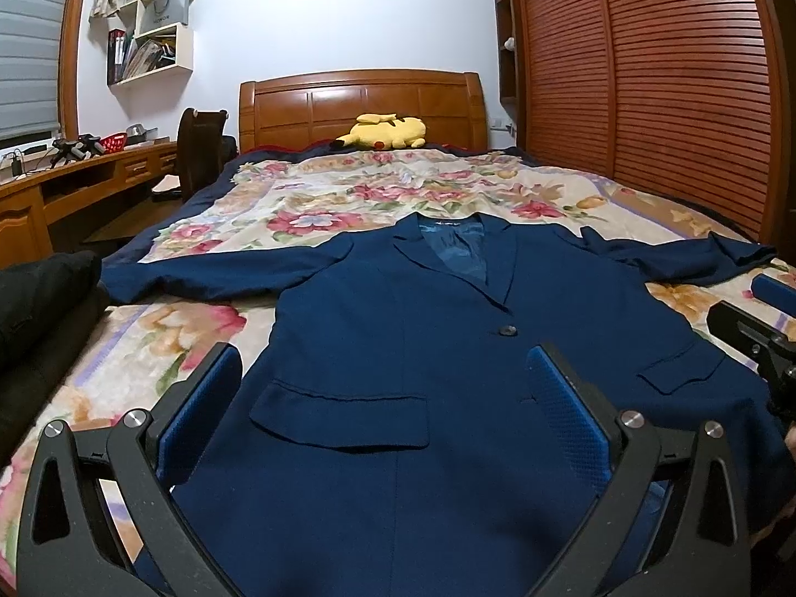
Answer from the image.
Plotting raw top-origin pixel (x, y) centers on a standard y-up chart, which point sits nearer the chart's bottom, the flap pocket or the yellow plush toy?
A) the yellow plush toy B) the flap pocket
A
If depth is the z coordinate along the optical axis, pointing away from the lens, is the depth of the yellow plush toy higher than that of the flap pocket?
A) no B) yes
B
